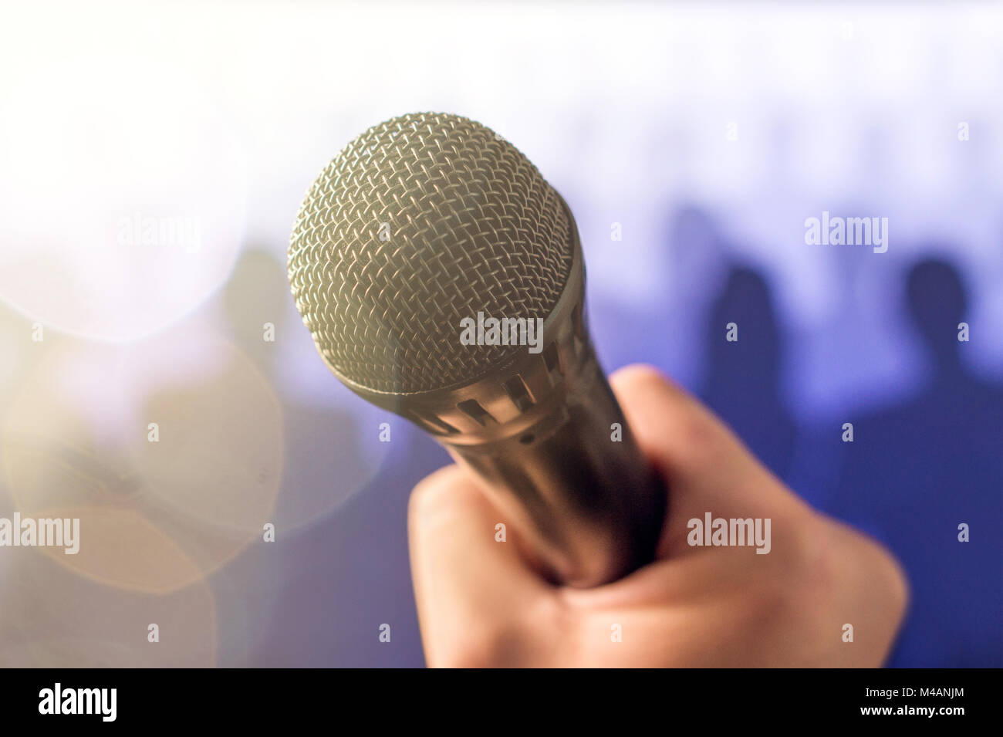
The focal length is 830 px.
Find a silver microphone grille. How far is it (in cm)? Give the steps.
Position in the image: (425, 251)
Edges: (317, 347), (528, 160)
Size in the image = sqrt((528 - 317)**2 + (347 - 160)**2) = 282 px
True size ~ 5.0 cm
Distance from the camera = focal length * true size / size in the image = 830 * 5.0 / 282 = 14.7 cm
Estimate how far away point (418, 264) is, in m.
0.14
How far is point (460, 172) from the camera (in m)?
0.15
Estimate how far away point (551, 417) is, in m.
0.16
